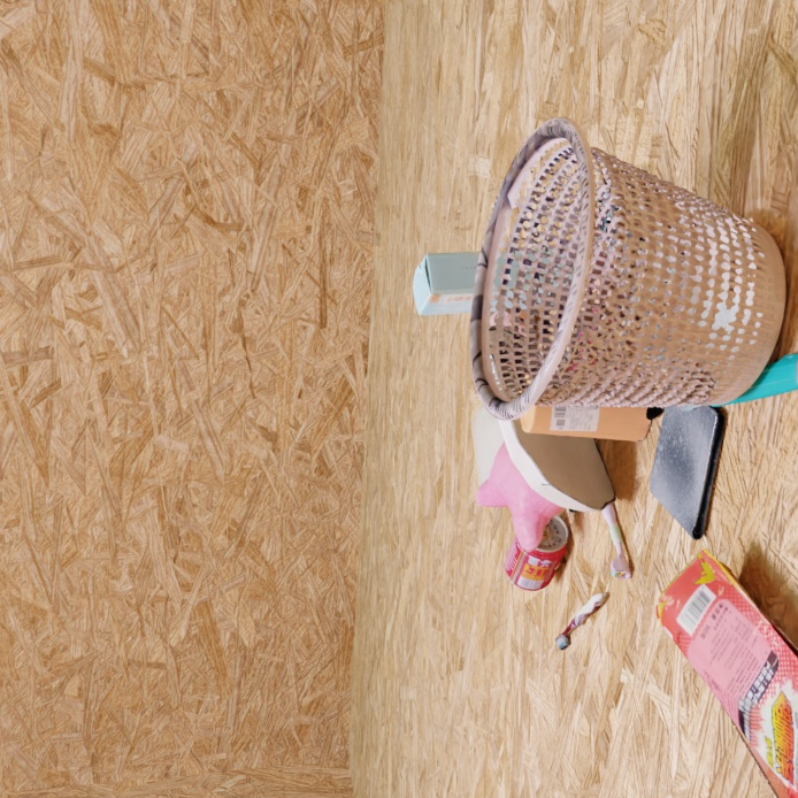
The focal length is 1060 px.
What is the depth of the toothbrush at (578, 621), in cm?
124.3
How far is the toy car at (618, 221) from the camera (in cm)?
106.3
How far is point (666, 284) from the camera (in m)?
0.977
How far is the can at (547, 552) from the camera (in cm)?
132.0
